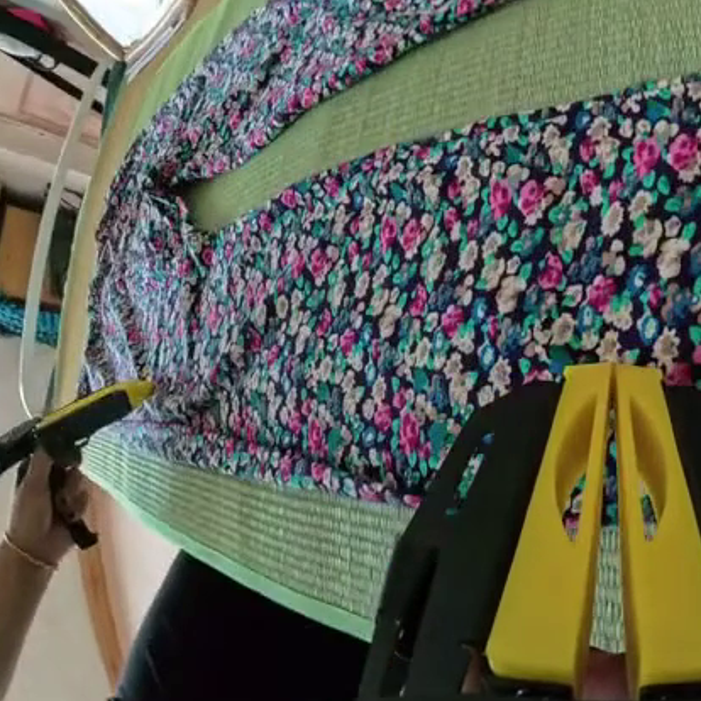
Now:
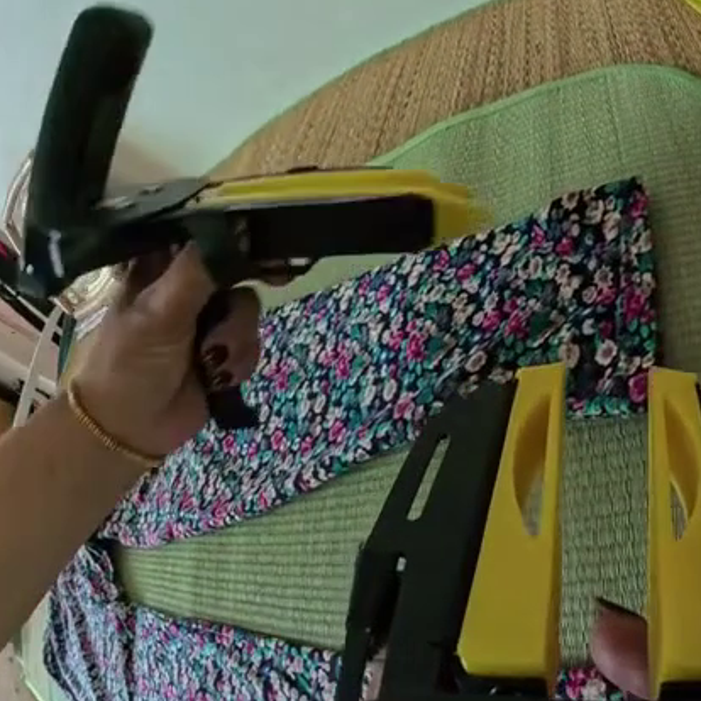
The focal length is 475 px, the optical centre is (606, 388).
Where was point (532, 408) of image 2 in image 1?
moved
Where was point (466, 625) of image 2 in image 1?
on the gripper
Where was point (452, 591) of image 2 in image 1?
on the gripper
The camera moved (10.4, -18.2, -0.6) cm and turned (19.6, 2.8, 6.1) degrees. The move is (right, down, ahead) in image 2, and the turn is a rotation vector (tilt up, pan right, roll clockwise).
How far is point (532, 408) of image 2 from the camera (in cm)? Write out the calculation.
Same point in image 1: it moved, so can't triangulate
Depth by eye ≈ 9.8 cm
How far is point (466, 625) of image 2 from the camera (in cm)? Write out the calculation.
Same point in image 1: it moves with the camera, so can't triangulate
Depth by eye ≈ 6.2 cm
